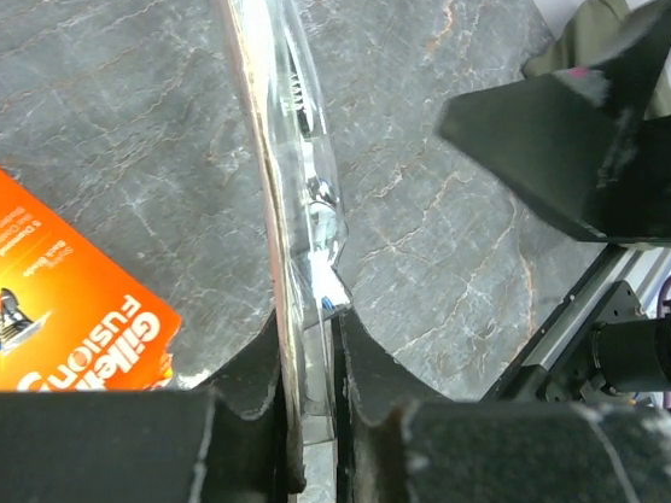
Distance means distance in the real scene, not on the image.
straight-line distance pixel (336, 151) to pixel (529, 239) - 9 inches
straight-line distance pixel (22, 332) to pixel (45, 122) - 5 inches
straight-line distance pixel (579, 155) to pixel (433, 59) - 13 inches
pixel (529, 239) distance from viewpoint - 18 inches
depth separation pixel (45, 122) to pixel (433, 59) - 8 inches
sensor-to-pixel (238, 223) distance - 12 inches
